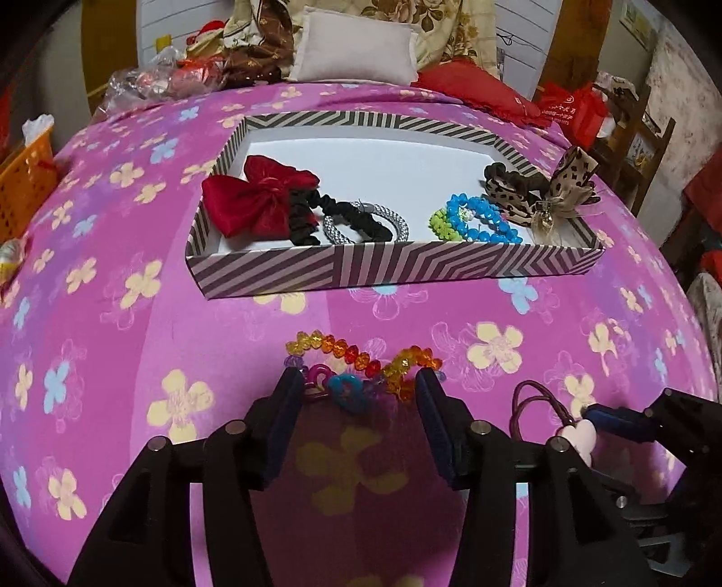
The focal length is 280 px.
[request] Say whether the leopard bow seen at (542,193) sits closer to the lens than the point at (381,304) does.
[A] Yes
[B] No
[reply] B
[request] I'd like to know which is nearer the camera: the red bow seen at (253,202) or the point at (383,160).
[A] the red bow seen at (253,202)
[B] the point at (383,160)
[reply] A
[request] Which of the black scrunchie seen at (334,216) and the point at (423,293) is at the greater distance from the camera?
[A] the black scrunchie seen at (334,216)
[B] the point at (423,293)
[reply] A
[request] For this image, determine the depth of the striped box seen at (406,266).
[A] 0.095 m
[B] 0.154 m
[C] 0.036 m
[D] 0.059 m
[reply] B
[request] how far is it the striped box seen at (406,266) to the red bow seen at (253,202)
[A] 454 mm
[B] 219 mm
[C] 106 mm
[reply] C
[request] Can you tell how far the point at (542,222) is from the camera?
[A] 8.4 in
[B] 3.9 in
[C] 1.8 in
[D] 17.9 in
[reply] A
